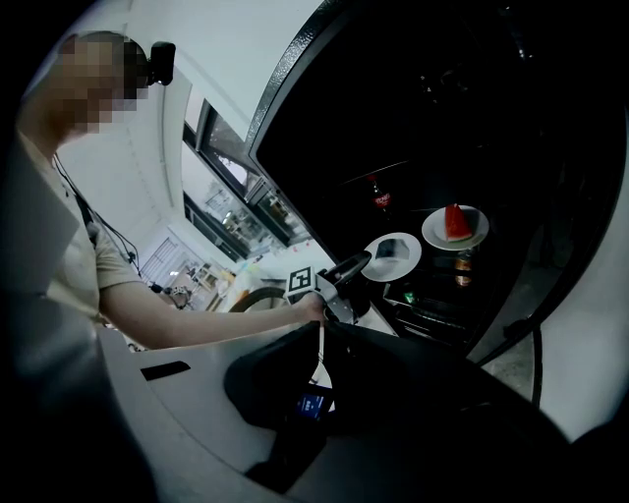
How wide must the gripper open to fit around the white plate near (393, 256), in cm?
~10.7 cm.
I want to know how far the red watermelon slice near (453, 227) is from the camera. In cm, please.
~23.5 cm.
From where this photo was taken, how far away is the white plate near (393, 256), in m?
~0.309 m.
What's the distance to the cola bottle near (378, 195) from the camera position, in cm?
~37.6 cm.
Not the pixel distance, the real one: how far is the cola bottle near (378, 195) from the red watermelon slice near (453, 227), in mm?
~204 mm.
